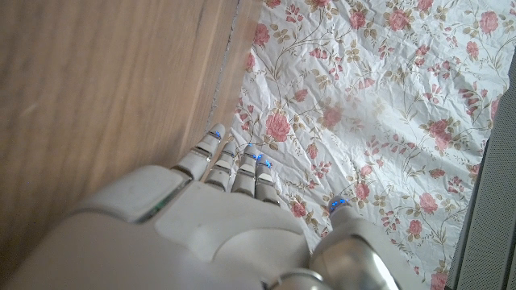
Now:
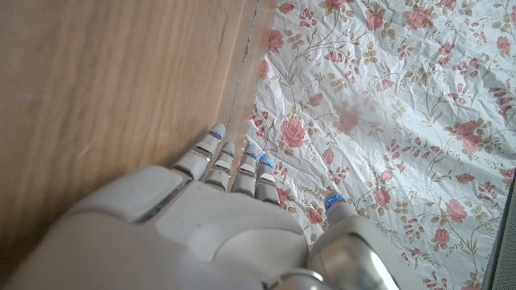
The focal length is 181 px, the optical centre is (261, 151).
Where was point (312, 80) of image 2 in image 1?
[297, 76]
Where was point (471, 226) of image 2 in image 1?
[441, 217]
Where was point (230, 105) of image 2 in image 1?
[212, 94]
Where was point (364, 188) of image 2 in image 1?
[346, 182]
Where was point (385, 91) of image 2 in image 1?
[367, 89]
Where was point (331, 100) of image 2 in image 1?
[316, 96]
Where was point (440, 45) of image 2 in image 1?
[417, 47]
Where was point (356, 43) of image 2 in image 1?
[340, 41]
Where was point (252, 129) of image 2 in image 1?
[237, 122]
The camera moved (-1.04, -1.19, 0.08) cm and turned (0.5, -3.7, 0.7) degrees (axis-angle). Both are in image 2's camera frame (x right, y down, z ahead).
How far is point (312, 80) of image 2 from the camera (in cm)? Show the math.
Match in image 1: (297, 76)
Lens distortion: small, but non-square pixels can throw off triangulation
Depth ≈ 54.7 cm
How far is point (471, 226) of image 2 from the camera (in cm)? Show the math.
Match in image 1: (441, 217)
Lens distortion: small, but non-square pixels can throw off triangulation
Depth ≈ 54.8 cm
